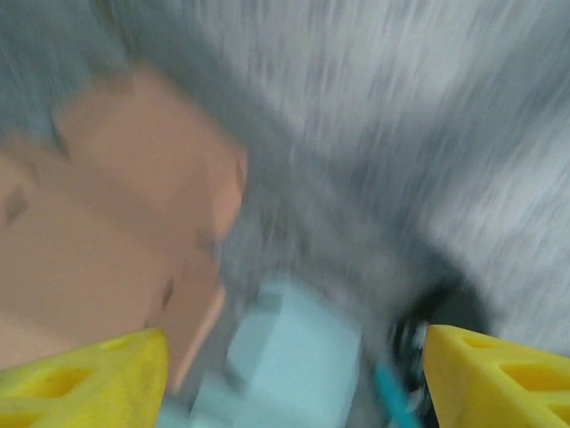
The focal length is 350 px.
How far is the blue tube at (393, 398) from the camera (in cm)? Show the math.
Actual size ~ 3.5 cm
Edges: (382, 404), (403, 393)
Apparent size = sqrt((403 - 382)**2 + (404 - 393)**2) = 24 px
Distance from the camera = focal length * actual size / apparent size = 350 * 3.5 / 24 = 51.0 cm
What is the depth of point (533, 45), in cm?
35.4
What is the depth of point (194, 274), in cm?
38.5
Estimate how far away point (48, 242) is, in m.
0.295
